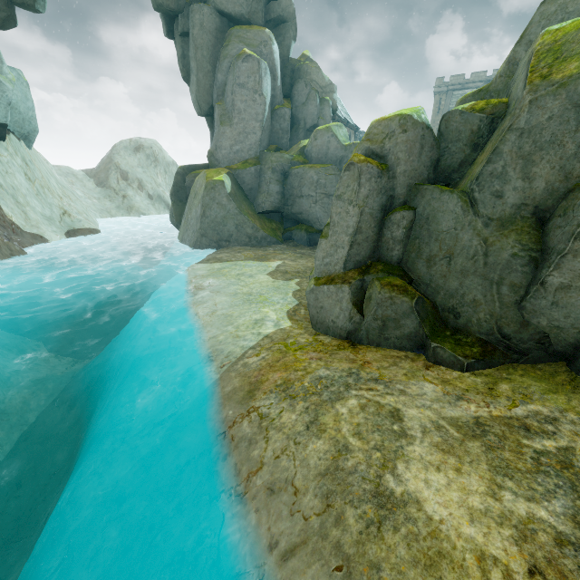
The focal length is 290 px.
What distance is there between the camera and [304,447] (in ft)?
14.9

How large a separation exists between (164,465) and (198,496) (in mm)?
1264

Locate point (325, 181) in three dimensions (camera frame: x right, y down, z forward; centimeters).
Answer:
(260, -787, 2108)

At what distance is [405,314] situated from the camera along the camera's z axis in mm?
6648

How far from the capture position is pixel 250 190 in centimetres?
2348

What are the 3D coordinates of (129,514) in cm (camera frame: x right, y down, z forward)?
(-289, 404, 522)

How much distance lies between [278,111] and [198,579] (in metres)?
28.8

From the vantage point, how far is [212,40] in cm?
2333

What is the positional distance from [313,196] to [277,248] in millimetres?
4719

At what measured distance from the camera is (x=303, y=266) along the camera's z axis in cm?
1664

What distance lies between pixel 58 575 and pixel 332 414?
532 centimetres

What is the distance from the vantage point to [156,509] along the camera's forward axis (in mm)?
5066

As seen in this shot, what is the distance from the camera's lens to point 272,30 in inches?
1007

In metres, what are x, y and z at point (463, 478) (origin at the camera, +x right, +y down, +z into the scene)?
(2.18, 2.38, 3.65)

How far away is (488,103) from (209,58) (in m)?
25.1

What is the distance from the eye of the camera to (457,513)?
3.29 metres

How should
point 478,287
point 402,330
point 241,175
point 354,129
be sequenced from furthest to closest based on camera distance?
point 354,129
point 241,175
point 402,330
point 478,287

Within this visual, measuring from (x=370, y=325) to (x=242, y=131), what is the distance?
21.8 meters

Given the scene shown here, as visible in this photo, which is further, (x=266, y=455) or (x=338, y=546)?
(x=266, y=455)

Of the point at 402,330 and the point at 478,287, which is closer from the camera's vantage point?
the point at 478,287

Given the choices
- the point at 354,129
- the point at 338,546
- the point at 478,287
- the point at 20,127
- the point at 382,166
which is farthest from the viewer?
the point at 354,129

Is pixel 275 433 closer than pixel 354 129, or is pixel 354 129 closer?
pixel 275 433

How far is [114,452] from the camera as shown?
21.4 feet
